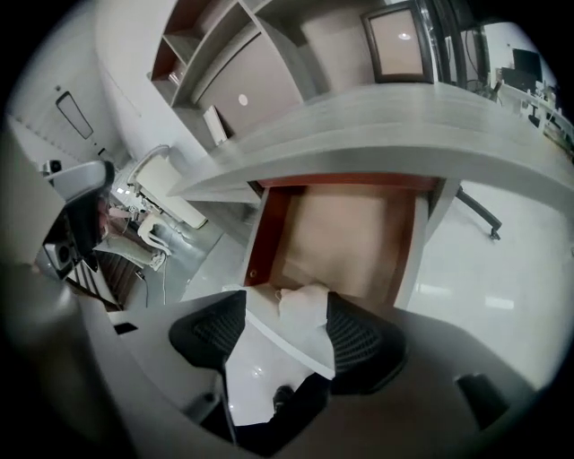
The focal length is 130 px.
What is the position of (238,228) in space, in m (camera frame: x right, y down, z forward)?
(-0.337, 0.018, 0.882)

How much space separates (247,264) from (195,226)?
1300 millimetres

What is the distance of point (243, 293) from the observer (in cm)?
8.9

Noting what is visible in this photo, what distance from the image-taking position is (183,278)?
805 mm

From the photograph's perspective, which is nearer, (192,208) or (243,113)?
(243,113)

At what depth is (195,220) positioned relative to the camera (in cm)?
112.3

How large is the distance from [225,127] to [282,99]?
39.5cm

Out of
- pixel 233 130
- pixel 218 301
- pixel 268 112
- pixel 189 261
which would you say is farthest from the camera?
pixel 189 261

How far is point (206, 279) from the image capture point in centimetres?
82.0

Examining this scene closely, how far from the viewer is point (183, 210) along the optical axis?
1.03 metres

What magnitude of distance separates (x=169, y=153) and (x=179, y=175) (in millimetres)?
602

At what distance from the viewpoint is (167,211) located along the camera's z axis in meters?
1.45

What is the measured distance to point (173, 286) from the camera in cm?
80.2

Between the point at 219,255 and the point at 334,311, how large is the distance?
96.9cm

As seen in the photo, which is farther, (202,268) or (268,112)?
(202,268)

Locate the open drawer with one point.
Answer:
(345, 233)

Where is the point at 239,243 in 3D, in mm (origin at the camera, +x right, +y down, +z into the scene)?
(-346, 126, 920)

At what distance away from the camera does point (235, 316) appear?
0.07 m
